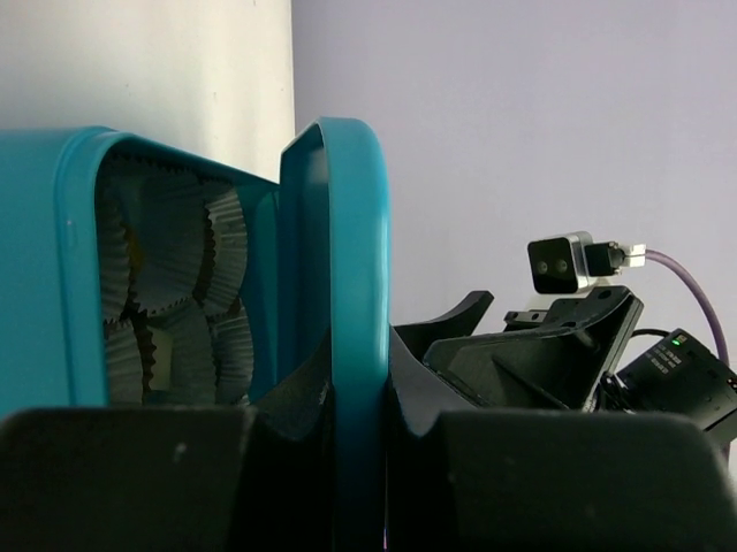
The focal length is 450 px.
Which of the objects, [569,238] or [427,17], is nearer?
[569,238]

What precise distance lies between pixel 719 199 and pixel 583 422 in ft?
2.47

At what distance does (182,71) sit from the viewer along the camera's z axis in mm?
266

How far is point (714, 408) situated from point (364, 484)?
11.31 inches

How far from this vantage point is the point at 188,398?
22.2cm

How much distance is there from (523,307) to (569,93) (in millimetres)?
303

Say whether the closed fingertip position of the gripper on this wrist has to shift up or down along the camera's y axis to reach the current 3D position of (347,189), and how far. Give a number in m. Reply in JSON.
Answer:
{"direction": "up", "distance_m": 0.037}

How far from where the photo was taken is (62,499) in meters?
0.03

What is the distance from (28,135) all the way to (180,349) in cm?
13.5

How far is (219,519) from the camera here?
0.03 metres

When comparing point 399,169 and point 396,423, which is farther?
point 399,169

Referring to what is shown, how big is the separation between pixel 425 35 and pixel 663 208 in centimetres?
41.0

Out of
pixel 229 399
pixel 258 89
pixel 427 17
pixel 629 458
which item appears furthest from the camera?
pixel 427 17

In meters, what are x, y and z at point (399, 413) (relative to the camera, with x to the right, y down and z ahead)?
(0.005, 0.023, 0.079)

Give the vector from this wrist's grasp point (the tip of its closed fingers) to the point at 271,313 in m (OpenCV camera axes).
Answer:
(-0.059, 0.004, 0.139)

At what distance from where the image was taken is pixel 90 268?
0.344 feet

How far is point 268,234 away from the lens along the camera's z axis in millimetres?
284

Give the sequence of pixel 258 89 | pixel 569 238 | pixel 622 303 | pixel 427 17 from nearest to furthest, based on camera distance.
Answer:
pixel 622 303, pixel 569 238, pixel 258 89, pixel 427 17

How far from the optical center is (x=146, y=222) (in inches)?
7.99

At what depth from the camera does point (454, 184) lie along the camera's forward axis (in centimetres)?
64.3

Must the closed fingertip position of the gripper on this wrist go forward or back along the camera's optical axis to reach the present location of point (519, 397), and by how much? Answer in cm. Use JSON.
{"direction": "forward", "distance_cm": 7.7}

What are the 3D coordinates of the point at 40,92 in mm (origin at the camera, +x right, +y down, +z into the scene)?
(-118, -67, 161)

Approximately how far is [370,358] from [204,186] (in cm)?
16.9

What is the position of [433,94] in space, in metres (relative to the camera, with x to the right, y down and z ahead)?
(0.089, -0.257, 0.630)

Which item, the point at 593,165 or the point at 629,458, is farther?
the point at 593,165

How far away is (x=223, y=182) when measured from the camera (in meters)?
0.25

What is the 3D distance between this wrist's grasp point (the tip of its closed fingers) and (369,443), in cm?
5.7
